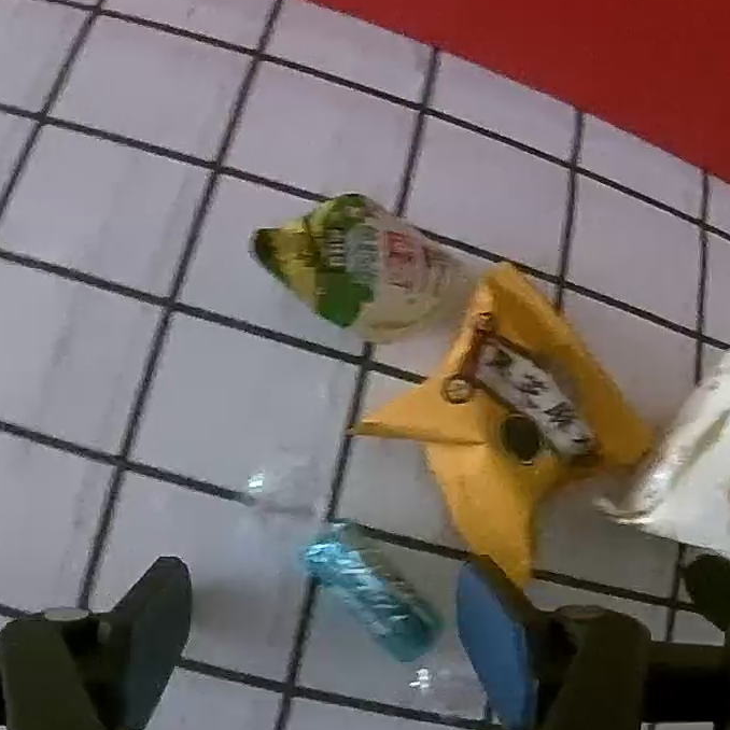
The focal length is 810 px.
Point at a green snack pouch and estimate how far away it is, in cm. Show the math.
Pixel: (348, 260)
Opposite edges: (301, 218), (427, 320)
Span in pixels = √((427 − 301)² + (320 − 218)²) = 162 px
Physical span ≈ 3.7 cm
Distance from the camera = focal length × physical span ÷ span in pixels = 810 × 3.7 ÷ 162 = 18.5 cm
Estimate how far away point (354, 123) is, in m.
0.210
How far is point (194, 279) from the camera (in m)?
0.189
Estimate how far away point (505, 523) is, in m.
0.172
